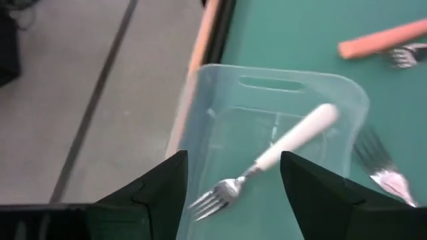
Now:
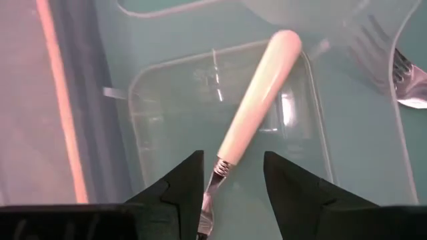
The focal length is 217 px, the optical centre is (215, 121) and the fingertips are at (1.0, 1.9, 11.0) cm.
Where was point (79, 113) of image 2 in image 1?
[191, 116]
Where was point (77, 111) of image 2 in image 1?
[191, 114]
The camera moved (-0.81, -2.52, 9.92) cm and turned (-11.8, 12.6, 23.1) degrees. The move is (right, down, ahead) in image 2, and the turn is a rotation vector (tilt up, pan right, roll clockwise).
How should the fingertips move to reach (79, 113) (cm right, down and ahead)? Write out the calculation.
In image 1: (191, 116)
Lens distortion: small
Corrected for the turn = (191, 116) rotated by (11.8, -12.6, -23.1) degrees = (131, 91)
Shift in x = 131 − 79 = 52 px
Pixels from centre = 131 − 215 = -84 px
Depth = (focal length × move right − pixels from centre × move ahead) ÷ shift = (217 × (-0.81) − (-84) × 9.92) ÷ 52 = (-175.77 − (-833.28)) ÷ 52 = 657.51 ÷ 52 = 12.6 cm
Right of the camera = (x − centre x) × depth ÷ focal length = (79 − 215) × 12.6 ÷ 217 = -7.9 cm
Down from the camera = (y − centre y) × depth ÷ focal length = (113 − 121) × 12.6 ÷ 217 = -0.5 cm
Offset = (right, down, depth) − fingertips = (-7.9, -0.5, 12.6) − (1.0, 1.9, 11.0) = (-8.9, -2.4, 1.6) cm
Between the fingers? no
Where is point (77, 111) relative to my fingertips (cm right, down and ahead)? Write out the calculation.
In image 1: (191, 114)
Lens distortion: small
Corrected for the turn = (191, 114) rotated by (11.8, -12.6, -23.1) degrees = (130, 89)
Shift in x = 130 − 77 = 53 px
Pixels from centre = 130 − 215 = -85 px
Depth = (focal length × move right − pixels from centre × move ahead) ÷ shift = (217 × (-0.81) − (-85) × 9.92) ÷ 53 = (-175.77 − (-843.2)) ÷ 53 = 667.43 ÷ 53 = 12.6 cm
Right of the camera = (x − centre x) × depth ÷ focal length = (77 − 215) × 12.6 ÷ 217 = -8.0 cm
Down from the camera = (y − centre y) × depth ÷ focal length = (111 − 121) × 12.6 ÷ 217 = -0.6 cm
Offset = (right, down, depth) − fingertips = (-8.0, -0.6, 12.6) − (1.0, 1.9, 11.0) = (-9.0, -2.5, 1.6) cm
Between the fingers? no
